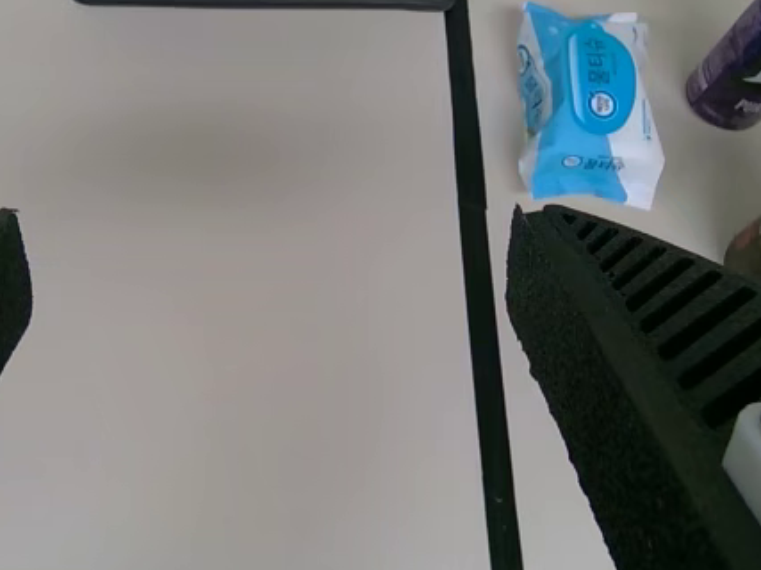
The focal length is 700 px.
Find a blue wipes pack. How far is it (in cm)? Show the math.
Position in the image: (592, 134)
Opposite edges: (589, 19), (592, 195)
Span in pixels = sqrt((592 - 589)^2 + (195 - 19)^2) = 176 px
Physical span: about 11.9 cm
Depth = focal length * physical span / span in pixels = 700 * 11.9 / 176 = 47.3 cm
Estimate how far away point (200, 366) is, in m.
0.427
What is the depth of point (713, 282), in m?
0.087
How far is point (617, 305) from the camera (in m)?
0.086
